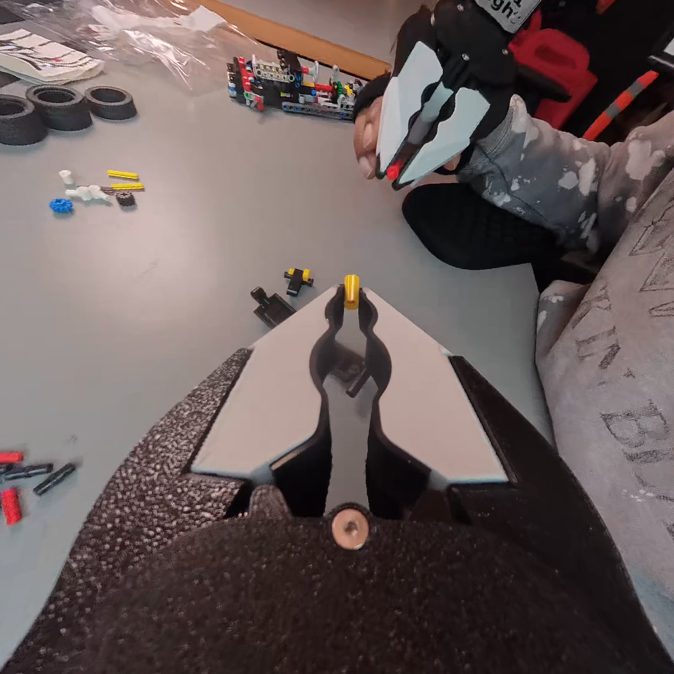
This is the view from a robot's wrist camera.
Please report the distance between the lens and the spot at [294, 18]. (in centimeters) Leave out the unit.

54.2

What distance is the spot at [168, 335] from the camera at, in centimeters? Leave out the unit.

21.8

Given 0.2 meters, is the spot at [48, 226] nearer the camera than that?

No

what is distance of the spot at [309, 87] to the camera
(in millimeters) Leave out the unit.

418

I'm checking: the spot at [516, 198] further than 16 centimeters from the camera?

Yes

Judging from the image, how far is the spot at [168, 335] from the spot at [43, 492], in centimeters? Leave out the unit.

9.8

